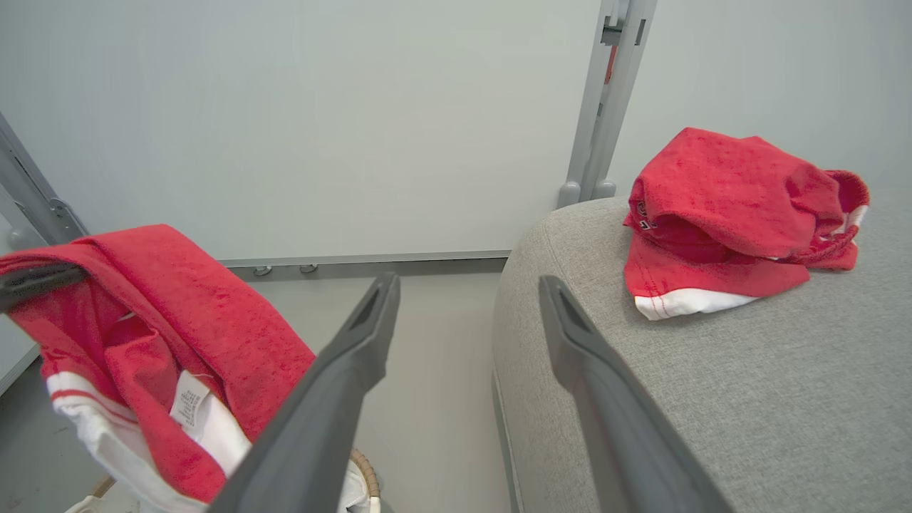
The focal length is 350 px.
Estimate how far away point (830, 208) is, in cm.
20.9
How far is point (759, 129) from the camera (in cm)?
61.8
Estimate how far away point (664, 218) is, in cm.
26.4
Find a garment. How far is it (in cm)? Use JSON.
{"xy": [742, 219], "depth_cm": 20.8}
